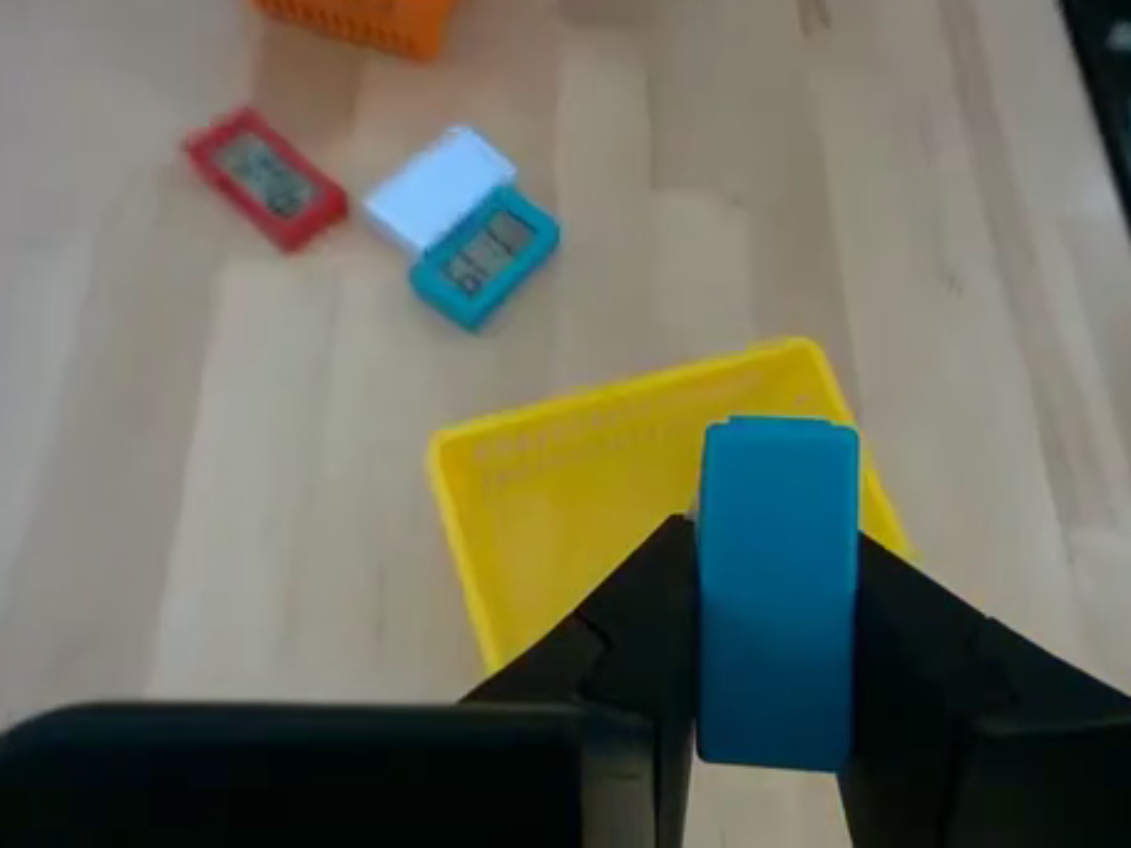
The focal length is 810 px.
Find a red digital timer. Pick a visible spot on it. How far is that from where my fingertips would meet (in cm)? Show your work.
Where the fingertips would meet: pixel (748, 549), depth ≈ 11.0 cm
Red digital timer: pixel (267, 175), depth ≈ 34.4 cm
Forward = object depth - fingertip depth = 34.4 - 11.0 = 23.4 cm
Right of the fingertips ≈ -18.5 cm
Down from the fingertips ≈ -11.9 cm
Distance = √(forward² + right² + down²) = √(23.4² + (-18.5)² + (-11.9)²) = 32.1 cm
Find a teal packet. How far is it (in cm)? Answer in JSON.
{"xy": [485, 257], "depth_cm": 35.2}
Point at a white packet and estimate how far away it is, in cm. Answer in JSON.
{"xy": [438, 190], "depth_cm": 35.6}
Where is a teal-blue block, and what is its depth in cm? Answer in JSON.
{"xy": [779, 573], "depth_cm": 8.2}
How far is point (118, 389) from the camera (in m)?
0.308
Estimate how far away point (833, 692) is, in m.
0.082
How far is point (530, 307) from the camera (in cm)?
36.0
